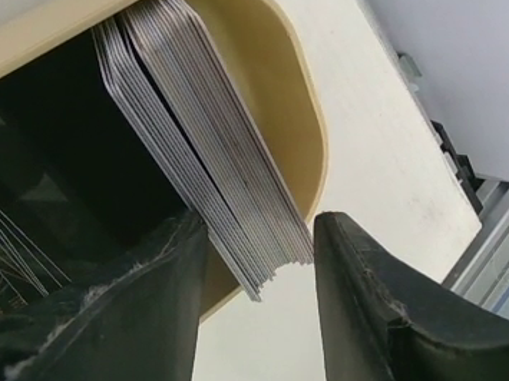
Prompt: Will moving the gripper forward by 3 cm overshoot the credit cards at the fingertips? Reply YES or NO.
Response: YES

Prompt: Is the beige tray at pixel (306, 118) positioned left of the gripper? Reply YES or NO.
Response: NO

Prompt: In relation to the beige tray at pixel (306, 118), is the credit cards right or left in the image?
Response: left

